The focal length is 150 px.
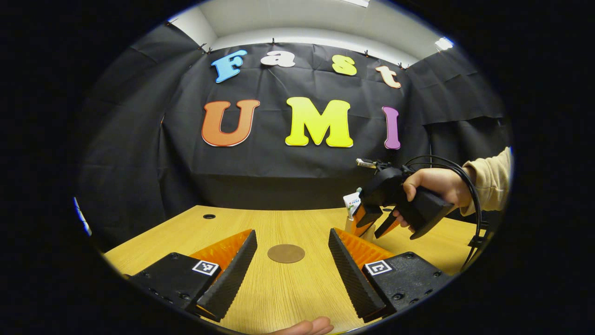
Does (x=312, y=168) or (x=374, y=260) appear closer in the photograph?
(x=374, y=260)

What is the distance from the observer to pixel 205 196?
58.6 cm

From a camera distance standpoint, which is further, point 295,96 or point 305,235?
point 295,96

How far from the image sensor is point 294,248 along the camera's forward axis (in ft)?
1.06

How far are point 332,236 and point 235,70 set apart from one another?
37.94 inches

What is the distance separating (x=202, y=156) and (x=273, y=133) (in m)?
0.34

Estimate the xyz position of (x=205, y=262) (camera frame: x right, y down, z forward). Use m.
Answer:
(-0.060, 0.069, 0.067)

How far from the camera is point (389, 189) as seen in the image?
222mm

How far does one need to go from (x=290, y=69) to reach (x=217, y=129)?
0.57 meters

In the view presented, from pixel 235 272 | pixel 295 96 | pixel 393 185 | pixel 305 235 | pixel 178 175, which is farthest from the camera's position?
pixel 295 96

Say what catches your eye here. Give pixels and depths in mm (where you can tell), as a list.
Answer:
- toothpaste [352, 204]: 328 mm
- cable [469, 186]
- round brown coaster [286, 253]: 296 mm
- black cloth wall [279, 172]: 641 mm

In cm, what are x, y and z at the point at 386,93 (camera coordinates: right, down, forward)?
(61.1, -59.2, 73.5)

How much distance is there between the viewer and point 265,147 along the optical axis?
2.100 ft

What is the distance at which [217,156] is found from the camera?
58.8 centimetres

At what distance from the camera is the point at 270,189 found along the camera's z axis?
0.64 meters

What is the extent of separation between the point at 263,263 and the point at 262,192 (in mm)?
408

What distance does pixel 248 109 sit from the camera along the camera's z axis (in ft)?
2.09

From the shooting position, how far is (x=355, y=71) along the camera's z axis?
29.55 inches
